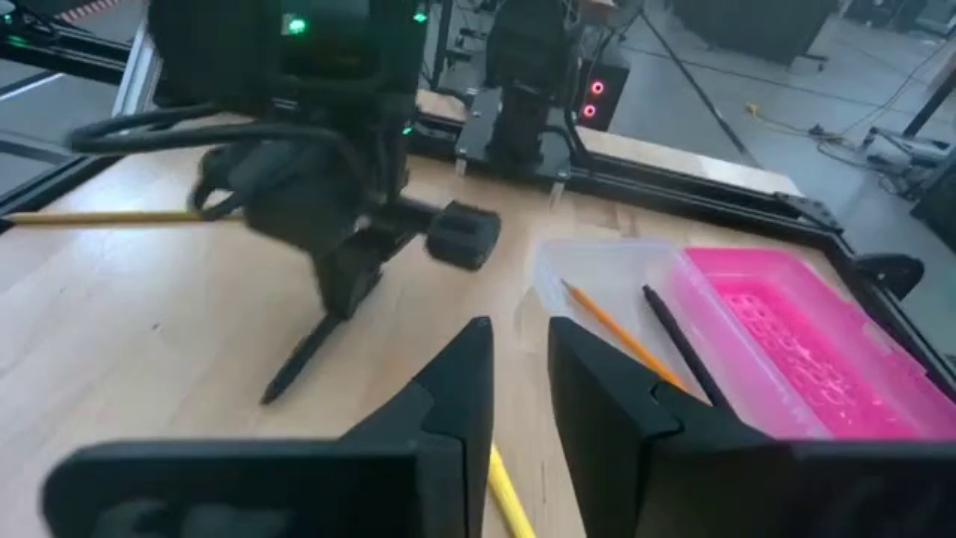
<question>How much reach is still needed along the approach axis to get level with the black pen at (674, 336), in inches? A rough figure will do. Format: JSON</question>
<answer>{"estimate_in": 9}</answer>
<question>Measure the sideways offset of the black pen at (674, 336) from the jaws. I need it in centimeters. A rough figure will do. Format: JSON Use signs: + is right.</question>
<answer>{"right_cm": 14}</answer>
